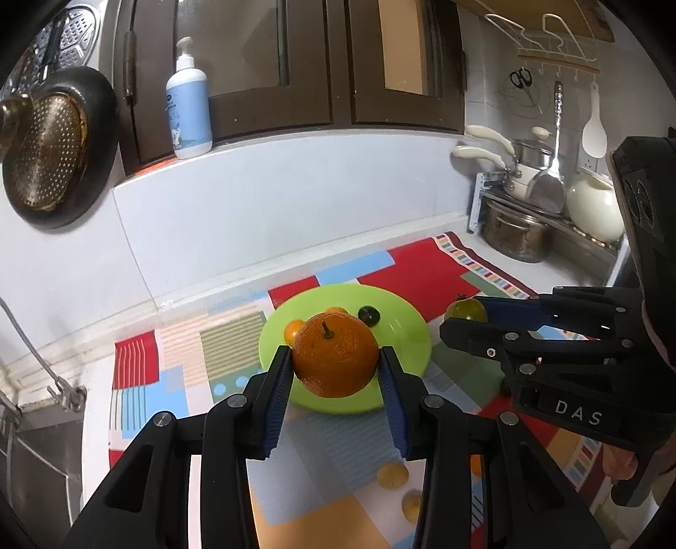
### The spot at (x=282, y=116) — depth?
~0.355 meters

### The large orange at (x=334, y=338) — depth?
~0.107 meters

### The lime-green plate at (x=401, y=338) — depth?
~0.324 meters

### The rack at (x=477, y=204) — depth?
~0.545 meters

### The spot at (x=437, y=76) — depth?
~0.433 meters

### The tomato at (x=464, y=309) — depth?
~0.141 meters

### Give me the range from the camera to the spot at (x=376, y=304).
~0.377 meters

